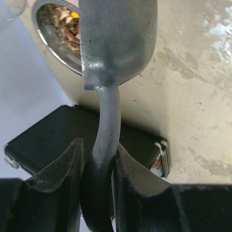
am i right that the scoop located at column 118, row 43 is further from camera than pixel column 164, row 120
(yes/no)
no
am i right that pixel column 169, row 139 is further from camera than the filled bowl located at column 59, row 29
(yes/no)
yes
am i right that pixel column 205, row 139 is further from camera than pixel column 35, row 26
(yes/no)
yes
